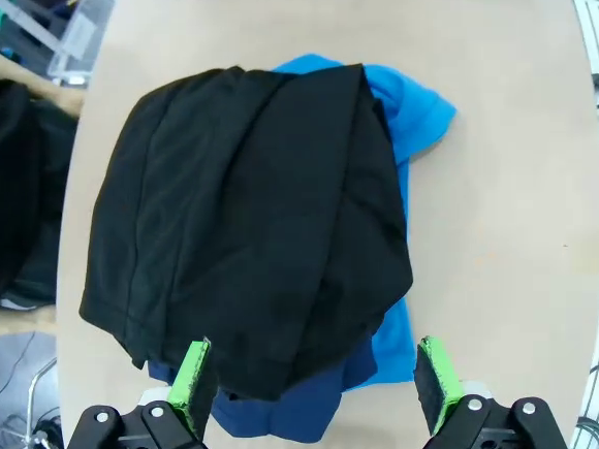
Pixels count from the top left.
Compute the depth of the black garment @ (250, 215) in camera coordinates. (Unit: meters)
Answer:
Roughly 0.207 m from the viewpoint.
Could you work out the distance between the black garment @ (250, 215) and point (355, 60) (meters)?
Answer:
roughly 0.221 m
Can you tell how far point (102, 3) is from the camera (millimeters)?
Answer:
About 1503 mm.
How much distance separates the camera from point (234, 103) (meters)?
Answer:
Somewhere near 0.214 m.
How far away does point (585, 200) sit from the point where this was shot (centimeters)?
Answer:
The camera is 28.5 cm from point (585, 200).
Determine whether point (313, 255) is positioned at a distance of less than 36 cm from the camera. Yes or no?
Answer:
Yes.
